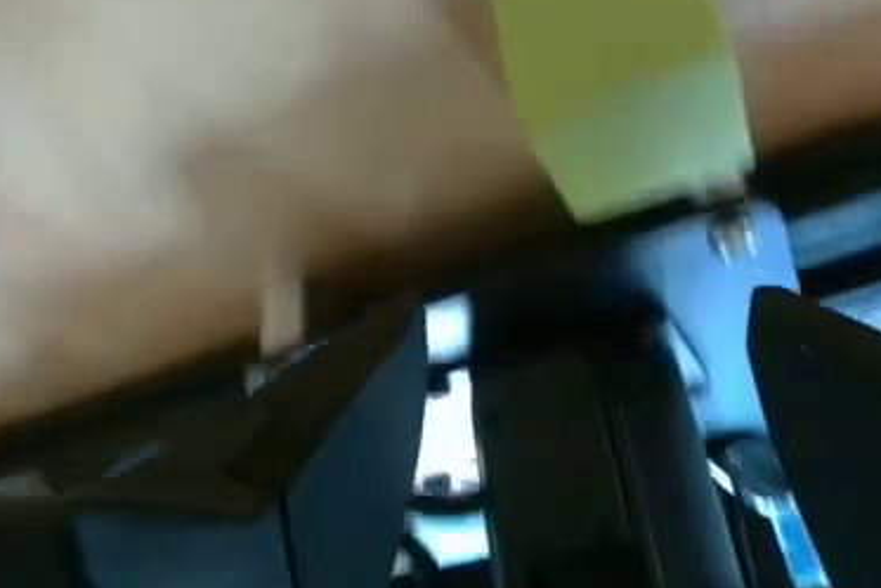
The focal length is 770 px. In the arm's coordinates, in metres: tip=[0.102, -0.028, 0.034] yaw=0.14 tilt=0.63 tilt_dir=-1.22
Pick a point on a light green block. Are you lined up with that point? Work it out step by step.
Light green block: pixel (620, 64)
Going straight down, the gripper lands at: (563, 224)
Gap right in the picture ≈ 0.008 m
Gap up in the picture ≈ 0.027 m
Picture right, in the arm's axes = (cos(yaw), sin(yaw)) = (cos(0.14), sin(0.14)) = (0.990, 0.140)
Picture up, in the arm's axes = (-sin(yaw), cos(yaw)) = (-0.140, 0.990)
Move = gap right × picture right + gap up × picture up = 0.008 × (0.990, 0.140) + 0.027 × (-0.140, 0.990) = (0.004, 0.028) m
Target = tip + move = (0.102, -0.028) + (0.004, 0.028) = (0.106, 0.000) m
Distance to move = √(0.004² + 0.028²) = 0.028 m
Lined up (within 0.02 m)? 0.028 ≥ 0.02, so no
